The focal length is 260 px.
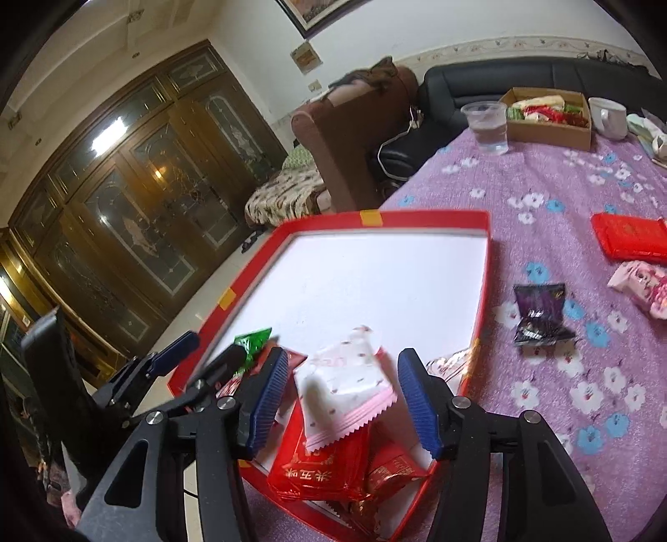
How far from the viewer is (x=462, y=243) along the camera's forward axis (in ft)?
0.69

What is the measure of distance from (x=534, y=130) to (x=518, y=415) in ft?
1.32

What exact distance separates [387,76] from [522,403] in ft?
5.01

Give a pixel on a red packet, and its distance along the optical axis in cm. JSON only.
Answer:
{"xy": [321, 471], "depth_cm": 9.2}

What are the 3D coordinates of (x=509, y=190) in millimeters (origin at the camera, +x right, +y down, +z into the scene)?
(192, -110, 230)

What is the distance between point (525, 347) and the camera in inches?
5.25

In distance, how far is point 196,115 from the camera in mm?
2088

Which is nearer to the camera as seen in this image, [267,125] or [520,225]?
[520,225]

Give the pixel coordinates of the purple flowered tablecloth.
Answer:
(563, 200)

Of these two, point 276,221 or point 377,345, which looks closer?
point 377,345

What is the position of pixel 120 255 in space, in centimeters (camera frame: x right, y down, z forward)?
(-236.5, -33.5, 199.3)

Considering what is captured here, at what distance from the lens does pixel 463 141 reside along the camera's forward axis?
1.155 feet

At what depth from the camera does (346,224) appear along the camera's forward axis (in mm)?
288

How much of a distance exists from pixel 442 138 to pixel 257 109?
8.246 ft

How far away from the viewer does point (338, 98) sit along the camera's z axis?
100.8 centimetres

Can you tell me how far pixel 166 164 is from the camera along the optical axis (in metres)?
2.07

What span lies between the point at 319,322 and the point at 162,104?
3221 mm

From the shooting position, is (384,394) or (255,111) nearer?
(384,394)

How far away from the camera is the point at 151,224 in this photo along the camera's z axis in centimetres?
215.7
